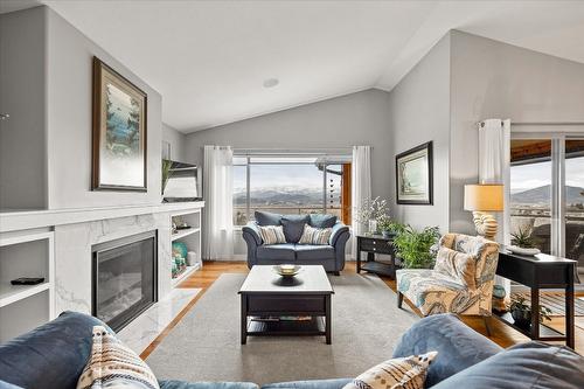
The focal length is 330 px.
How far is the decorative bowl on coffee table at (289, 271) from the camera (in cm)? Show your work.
Opposite edges: (274, 268), (300, 269)
Actual span ≈ 25.0 cm
Span in pixels = √((300 − 274)² + (269 − 268)²) = 26 px
Distance = focal length × actual span / span in pixels = 330 × 25.0 / 26 = 317.3 cm
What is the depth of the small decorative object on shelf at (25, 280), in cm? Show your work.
Opposite edges: (10, 281), (44, 281)
Actual span ≈ 20.7 cm
Span in pixels = 44 − 10 = 34 px
Distance = focal length × actual span / span in pixels = 330 × 20.7 / 34 = 200.9 cm
